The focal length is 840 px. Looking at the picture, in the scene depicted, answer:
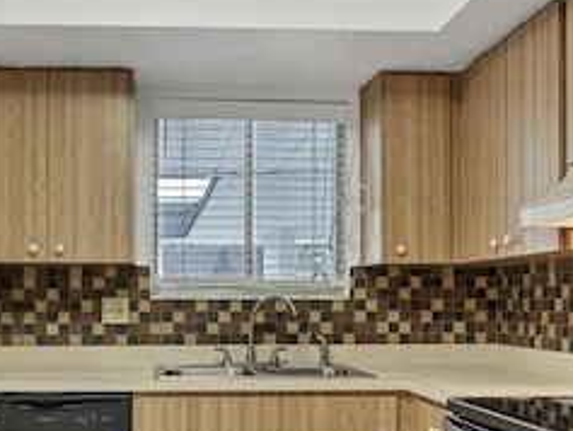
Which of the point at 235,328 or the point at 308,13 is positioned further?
the point at 235,328

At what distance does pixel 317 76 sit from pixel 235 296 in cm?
96

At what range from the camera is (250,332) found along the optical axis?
339 centimetres

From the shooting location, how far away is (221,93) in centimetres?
364

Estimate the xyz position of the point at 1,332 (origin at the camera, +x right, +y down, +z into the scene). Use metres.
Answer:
(-1.18, 0.48, 3.35)

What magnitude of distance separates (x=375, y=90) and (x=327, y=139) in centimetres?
35

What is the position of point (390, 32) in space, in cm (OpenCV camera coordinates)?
(33, -59, 290)

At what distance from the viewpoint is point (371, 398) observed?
297 cm

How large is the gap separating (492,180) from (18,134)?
1747 mm

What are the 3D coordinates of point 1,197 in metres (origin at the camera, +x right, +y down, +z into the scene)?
(-1.09, -0.07, 3.13)

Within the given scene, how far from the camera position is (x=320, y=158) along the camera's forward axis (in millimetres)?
3714

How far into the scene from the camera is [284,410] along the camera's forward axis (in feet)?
9.53

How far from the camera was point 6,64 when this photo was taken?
123 inches

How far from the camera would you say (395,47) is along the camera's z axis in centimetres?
307

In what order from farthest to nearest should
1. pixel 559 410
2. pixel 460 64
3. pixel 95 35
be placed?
pixel 460 64 > pixel 95 35 > pixel 559 410

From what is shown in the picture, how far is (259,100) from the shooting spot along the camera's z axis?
144 inches

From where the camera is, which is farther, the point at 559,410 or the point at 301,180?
the point at 301,180

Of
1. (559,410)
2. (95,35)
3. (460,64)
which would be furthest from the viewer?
(460,64)

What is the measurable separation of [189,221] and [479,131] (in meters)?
1.21

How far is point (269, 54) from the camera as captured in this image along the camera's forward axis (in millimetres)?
3092

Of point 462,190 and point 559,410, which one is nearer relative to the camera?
point 559,410

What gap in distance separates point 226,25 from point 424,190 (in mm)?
1096

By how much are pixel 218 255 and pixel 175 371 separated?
592 millimetres
